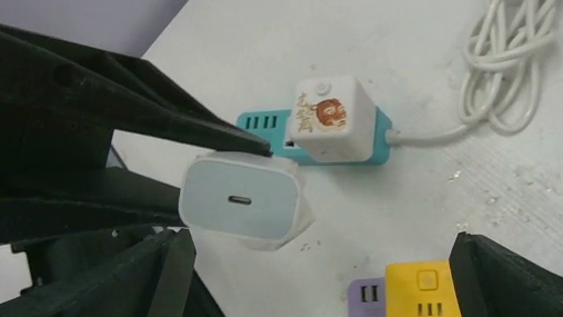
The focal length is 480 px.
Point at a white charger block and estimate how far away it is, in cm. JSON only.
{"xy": [332, 121], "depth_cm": 38.1}
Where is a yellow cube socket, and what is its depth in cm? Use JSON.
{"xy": [423, 316], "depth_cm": 31.4}
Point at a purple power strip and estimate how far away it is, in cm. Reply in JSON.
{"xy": [364, 289], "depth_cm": 42.4}
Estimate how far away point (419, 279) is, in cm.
32.1
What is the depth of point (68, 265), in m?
0.396
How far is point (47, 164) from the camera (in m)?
0.175
